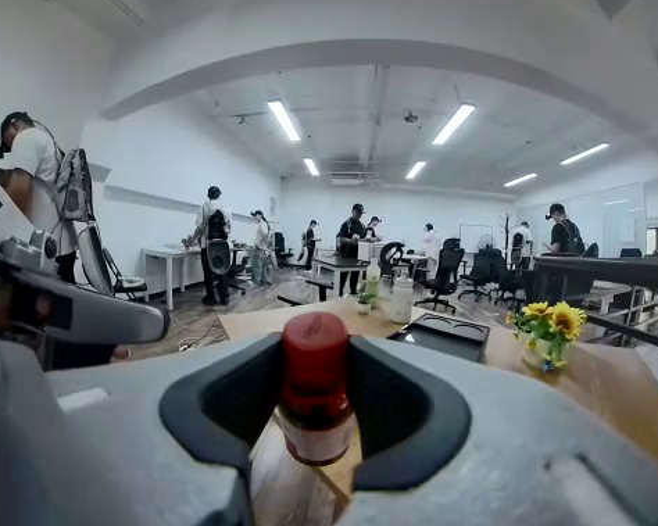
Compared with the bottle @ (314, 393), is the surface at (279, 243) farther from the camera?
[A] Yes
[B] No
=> [A] Yes
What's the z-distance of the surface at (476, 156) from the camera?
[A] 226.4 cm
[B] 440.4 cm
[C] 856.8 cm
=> [B] 440.4 cm
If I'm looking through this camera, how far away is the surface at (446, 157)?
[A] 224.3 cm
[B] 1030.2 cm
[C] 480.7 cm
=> [C] 480.7 cm
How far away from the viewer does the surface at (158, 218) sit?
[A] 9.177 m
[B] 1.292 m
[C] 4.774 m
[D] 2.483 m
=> [D] 2.483 m
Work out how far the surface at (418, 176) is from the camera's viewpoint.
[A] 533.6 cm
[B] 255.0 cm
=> [A] 533.6 cm
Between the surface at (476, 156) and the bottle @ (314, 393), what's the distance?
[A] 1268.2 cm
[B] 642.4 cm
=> [B] 642.4 cm
